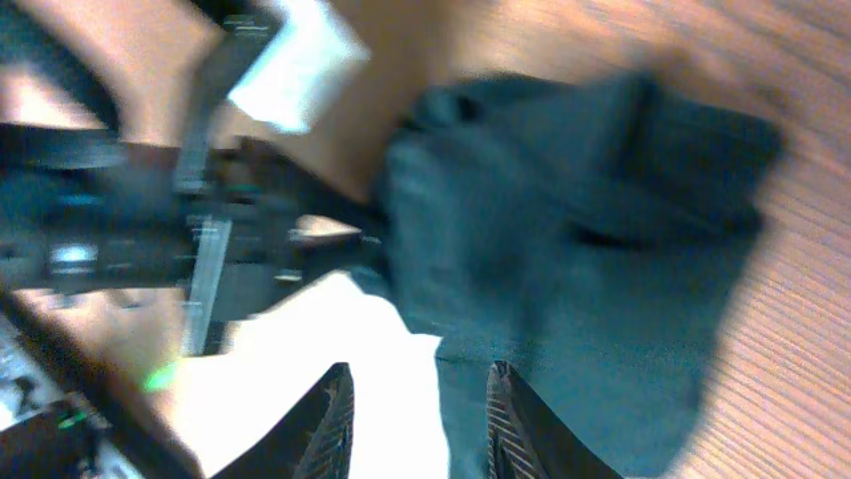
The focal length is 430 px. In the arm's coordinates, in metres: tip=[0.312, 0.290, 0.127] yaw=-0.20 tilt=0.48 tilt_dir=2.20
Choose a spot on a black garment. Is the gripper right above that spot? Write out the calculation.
Black garment: at (565, 192)
Where the gripper would land: (510, 288)
Offset right in the picture ≈ 0.022 m
Offset up in the picture ≈ 0.044 m
Picture right, in the arm's axes = (cos(yaw), sin(yaw)) = (cos(-0.20), sin(-0.20)) = (0.980, -0.199)
Picture up, in the arm's axes = (-sin(yaw), cos(yaw)) = (0.199, 0.980)
Move = offset right · picture right + offset up · picture up = 0.022 · (0.980, -0.199) + 0.044 · (0.199, 0.980) = (0.030, 0.039) m
Target = tip + move = (0.312, 0.290) + (0.030, 0.039) = (0.342, 0.329) m
Distance to move = √(0.030² + 0.039²) = 0.049 m
Lined up (within 0.02 m)? 0.049 ≥ 0.02, so no
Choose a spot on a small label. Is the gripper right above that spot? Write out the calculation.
Small label: at (311, 60)
Where the gripper would land: (510, 288)
Offset right in the picture ≈ -0.058 m
Offset up in the picture ≈ 0.088 m
Picture right, in the arm's axes = (cos(yaw), sin(yaw)) = (cos(-0.20), sin(-0.20)) = (0.980, -0.199)
Picture up, in the arm's axes = (-sin(yaw), cos(yaw)) = (0.199, 0.980)
Move = offset right · picture right + offset up · picture up = -0.058 · (0.980, -0.199) + 0.088 · (0.199, 0.980) = (-0.039, 0.098) m
Target = tip + move = (0.312, 0.290) + (-0.039, 0.098) = (0.273, 0.388) m
Distance to move = √((-0.039)² + 0.098²) = 0.105 m
Lined up (within 0.02 m)? 0.105 ≥ 0.02, so no
